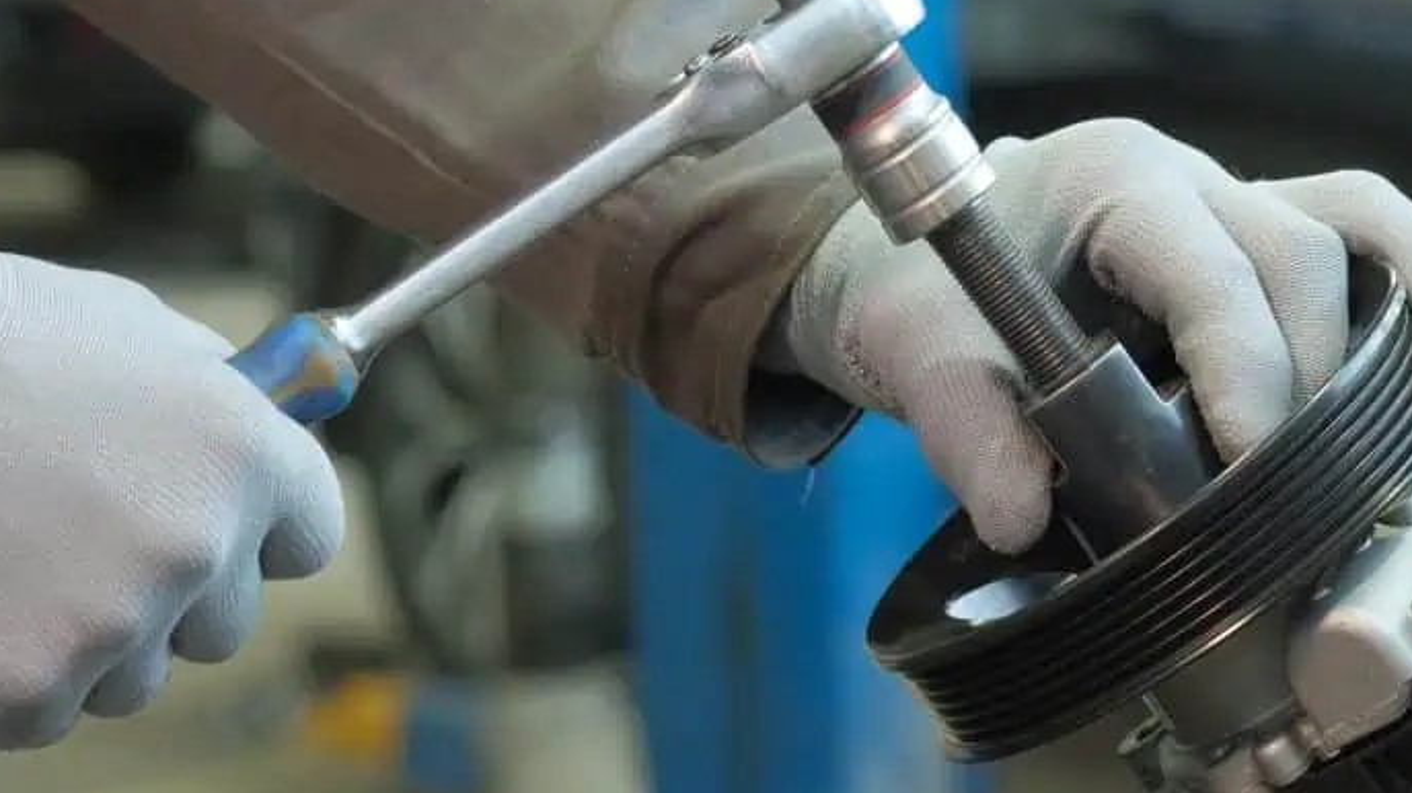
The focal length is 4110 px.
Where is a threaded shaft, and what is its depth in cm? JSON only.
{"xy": [1012, 296], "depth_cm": 85.5}
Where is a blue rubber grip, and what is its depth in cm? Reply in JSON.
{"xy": [301, 370], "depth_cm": 85.0}
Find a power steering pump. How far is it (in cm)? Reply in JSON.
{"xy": [1406, 615], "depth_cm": 84.8}
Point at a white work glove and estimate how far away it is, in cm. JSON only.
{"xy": [1139, 253], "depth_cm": 88.4}
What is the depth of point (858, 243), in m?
0.93
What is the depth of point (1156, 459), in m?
0.85
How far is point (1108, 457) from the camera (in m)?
0.85
